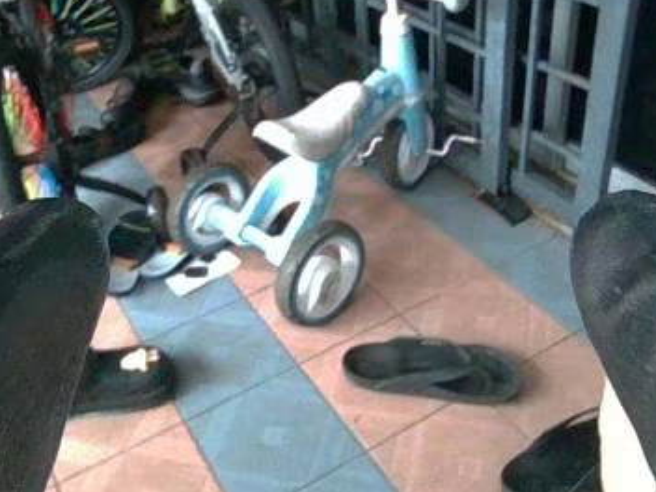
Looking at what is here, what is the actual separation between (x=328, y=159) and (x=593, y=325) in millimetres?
1110

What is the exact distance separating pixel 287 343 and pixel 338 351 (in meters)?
0.080

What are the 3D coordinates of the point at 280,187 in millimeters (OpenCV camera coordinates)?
(-78, -98, 1244)

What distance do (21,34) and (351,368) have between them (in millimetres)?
838

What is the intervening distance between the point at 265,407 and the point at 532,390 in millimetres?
371

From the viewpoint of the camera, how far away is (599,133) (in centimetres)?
113.6

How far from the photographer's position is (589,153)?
1.169m

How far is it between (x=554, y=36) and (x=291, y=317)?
1.964ft

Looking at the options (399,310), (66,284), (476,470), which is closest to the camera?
(66,284)

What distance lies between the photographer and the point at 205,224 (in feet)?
4.263

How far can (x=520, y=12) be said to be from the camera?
1.199 m

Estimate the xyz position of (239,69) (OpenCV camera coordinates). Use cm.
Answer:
(-16.9, -34.0, 143.1)

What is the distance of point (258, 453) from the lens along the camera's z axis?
1.031 m

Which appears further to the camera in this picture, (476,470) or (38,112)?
(38,112)

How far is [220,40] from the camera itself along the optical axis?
1.463m

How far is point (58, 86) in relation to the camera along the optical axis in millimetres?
1410

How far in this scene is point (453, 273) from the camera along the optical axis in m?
1.248

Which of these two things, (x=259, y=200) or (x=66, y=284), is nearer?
(x=66, y=284)

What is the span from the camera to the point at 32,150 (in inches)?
50.81

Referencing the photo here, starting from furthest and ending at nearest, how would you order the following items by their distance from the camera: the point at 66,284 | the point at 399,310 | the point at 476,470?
the point at 399,310, the point at 476,470, the point at 66,284

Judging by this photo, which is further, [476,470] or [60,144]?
[60,144]

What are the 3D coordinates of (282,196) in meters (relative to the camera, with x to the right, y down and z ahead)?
(-0.075, -0.083, 1.249)

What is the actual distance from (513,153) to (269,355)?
550mm
